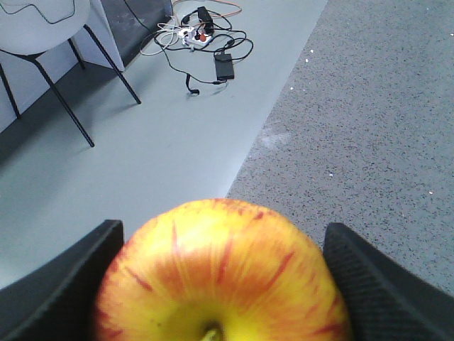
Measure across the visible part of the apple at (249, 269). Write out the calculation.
Real span: about 5.9 cm
Endpoints: (107, 269), (328, 269)
Span in the image = 328 - 107 = 221 px
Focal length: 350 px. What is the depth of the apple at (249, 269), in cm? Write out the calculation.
Depth = focal length * real span / span in the image = 350 * 5.9 / 221 = 9.3 cm
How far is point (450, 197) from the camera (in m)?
0.489
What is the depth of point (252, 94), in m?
1.894
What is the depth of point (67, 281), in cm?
7.9
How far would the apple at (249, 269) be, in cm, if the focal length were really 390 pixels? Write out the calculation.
Depth = focal length * real span / span in the image = 390 * 5.9 / 221 = 10.4 cm
